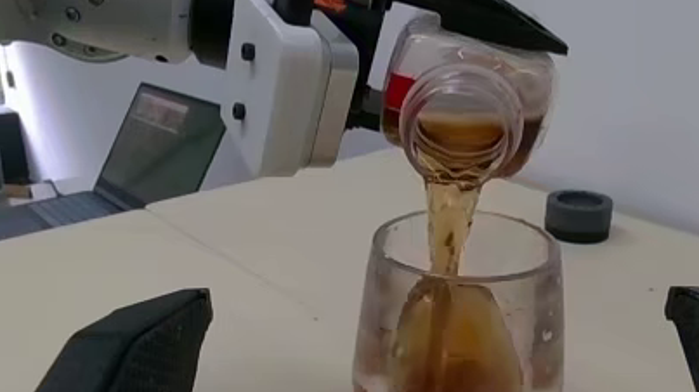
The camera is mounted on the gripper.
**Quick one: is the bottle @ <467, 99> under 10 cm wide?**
yes

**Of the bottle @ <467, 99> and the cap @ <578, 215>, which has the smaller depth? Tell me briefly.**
The bottle, by the look of it.

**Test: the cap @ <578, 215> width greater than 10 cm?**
no

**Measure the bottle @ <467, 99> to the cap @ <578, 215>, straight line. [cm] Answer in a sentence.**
My estimate is 46.0 cm.

